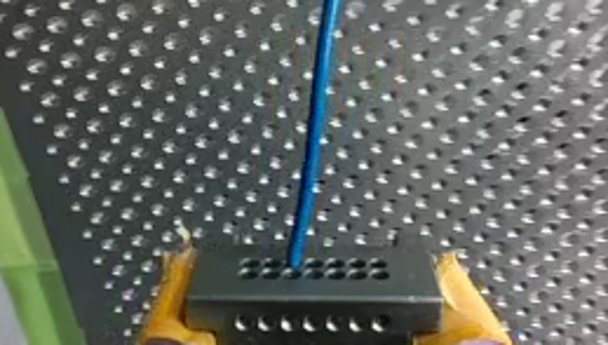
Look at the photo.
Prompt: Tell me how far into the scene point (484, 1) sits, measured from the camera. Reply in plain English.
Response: Point (484, 1) appears at a camera distance of 14.3 inches.

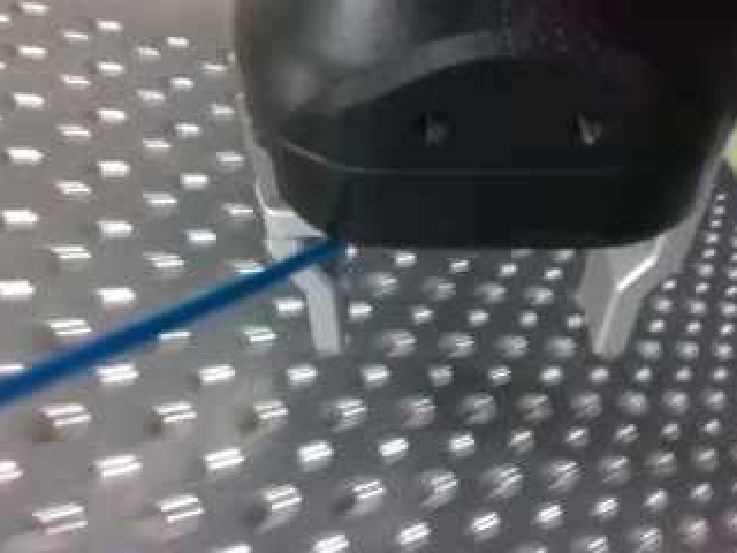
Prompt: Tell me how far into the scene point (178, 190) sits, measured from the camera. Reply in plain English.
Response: Point (178, 190) appears at a camera distance of 7.4 inches.

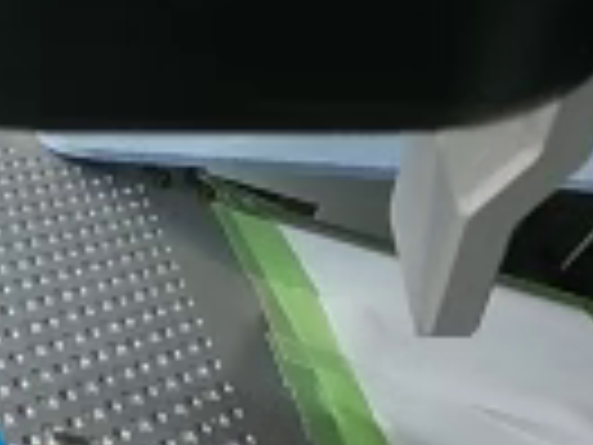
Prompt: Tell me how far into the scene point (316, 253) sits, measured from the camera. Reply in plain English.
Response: Point (316, 253) appears at a camera distance of 32.3 inches.

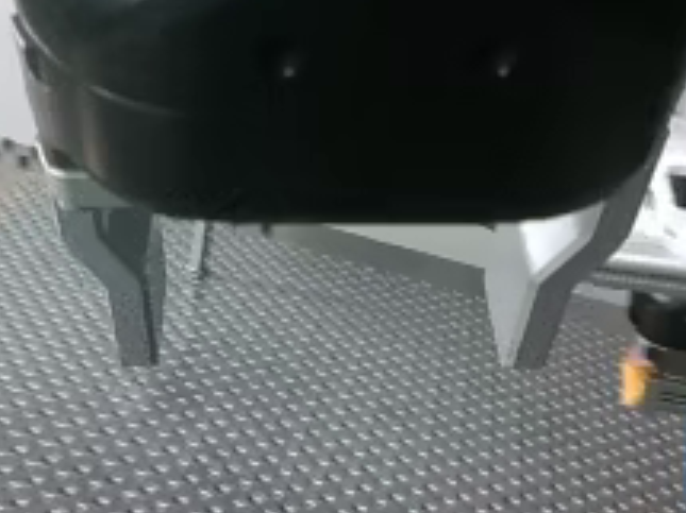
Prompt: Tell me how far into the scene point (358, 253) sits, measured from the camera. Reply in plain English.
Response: Point (358, 253) appears at a camera distance of 35.0 inches.

